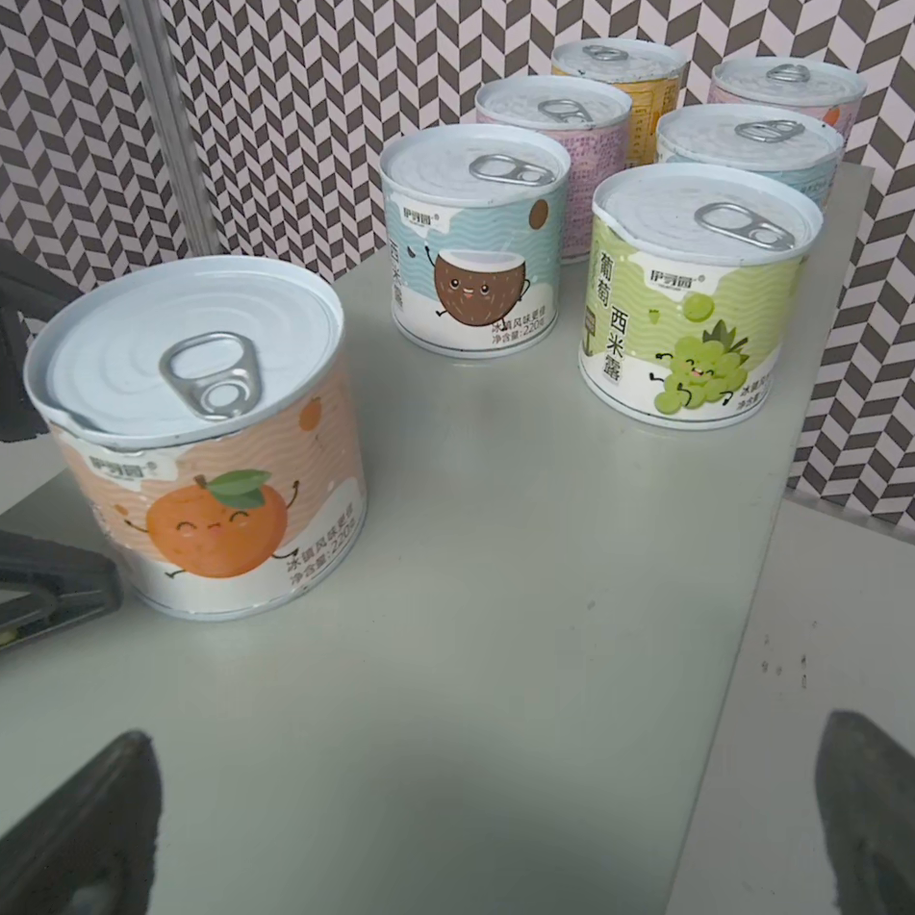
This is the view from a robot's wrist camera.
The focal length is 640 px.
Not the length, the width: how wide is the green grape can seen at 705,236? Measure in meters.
0.065 meters
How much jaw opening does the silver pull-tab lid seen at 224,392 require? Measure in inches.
0.8 inches
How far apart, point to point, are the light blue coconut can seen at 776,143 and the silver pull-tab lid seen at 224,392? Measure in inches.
8.9 inches
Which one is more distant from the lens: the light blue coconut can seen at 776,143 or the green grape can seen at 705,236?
The light blue coconut can
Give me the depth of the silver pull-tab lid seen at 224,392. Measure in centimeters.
14.7 centimeters
